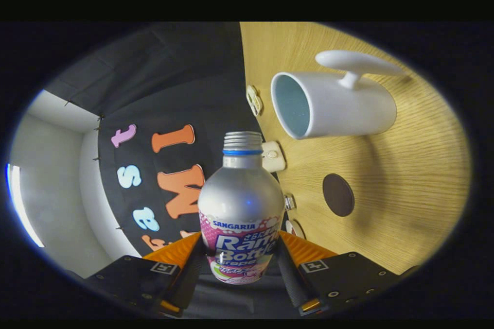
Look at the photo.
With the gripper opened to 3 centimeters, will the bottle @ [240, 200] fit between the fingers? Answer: no
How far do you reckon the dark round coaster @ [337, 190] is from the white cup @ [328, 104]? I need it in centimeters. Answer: 21.4 centimeters
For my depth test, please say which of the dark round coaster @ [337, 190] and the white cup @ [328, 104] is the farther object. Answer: the dark round coaster
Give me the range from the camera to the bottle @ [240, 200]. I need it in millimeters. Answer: 94 millimeters
